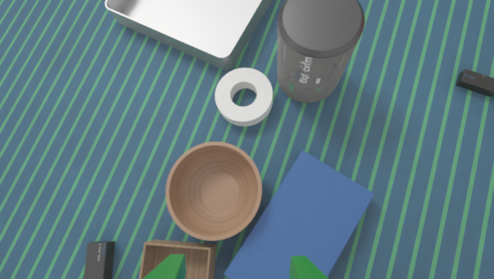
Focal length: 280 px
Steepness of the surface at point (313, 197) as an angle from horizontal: 0°
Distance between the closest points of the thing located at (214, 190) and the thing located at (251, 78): 3.4 cm
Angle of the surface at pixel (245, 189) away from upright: 52°
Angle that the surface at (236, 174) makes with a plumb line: 56°
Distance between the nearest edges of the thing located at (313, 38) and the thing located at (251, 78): 1.1 cm
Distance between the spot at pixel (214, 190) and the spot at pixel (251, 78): 13.8 cm
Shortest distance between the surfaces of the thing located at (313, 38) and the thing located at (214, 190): 8.9 cm
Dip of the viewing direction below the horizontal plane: 75°
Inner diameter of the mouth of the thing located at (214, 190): 9.1 cm
